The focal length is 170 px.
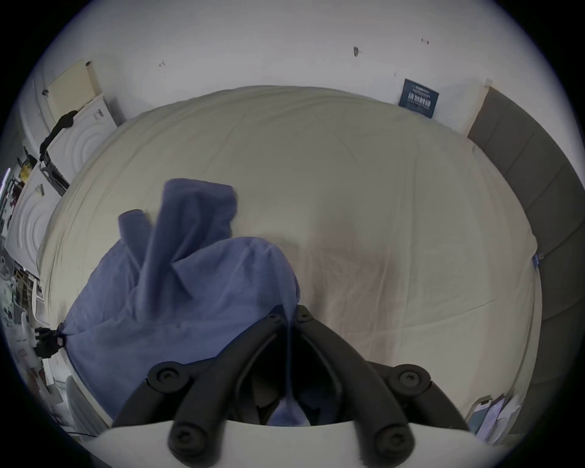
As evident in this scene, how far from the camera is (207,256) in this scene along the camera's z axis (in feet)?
0.519

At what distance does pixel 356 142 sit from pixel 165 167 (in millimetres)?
382

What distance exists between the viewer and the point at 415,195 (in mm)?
221

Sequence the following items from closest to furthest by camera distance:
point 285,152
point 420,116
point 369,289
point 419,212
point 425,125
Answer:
point 369,289
point 419,212
point 285,152
point 425,125
point 420,116

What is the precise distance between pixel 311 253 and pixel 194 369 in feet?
0.504

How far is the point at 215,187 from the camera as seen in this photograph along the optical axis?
0.212m

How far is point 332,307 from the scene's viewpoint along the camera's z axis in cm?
15.9

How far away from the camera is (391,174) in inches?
9.59

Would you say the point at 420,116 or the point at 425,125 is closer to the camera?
the point at 425,125

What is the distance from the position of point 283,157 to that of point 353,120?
0.231 meters

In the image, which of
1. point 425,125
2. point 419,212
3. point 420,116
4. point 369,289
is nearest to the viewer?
point 369,289

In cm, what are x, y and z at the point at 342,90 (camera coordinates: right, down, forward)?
(20.7, -59.6, 53.7)

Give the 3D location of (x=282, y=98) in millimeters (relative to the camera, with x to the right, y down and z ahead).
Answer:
(-31, -412, 422)

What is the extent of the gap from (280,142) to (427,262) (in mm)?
299

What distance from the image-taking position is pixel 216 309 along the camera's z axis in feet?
0.501

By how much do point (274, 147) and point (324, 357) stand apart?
0.990 ft

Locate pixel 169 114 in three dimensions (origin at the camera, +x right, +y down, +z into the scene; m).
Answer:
(-0.496, -0.481, 0.467)

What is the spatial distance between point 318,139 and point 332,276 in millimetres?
249

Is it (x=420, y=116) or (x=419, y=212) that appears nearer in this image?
(x=419, y=212)

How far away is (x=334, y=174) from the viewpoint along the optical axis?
24.1 cm

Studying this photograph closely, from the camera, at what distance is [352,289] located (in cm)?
16.6

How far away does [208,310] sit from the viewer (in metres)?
0.153

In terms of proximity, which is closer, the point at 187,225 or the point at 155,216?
the point at 187,225
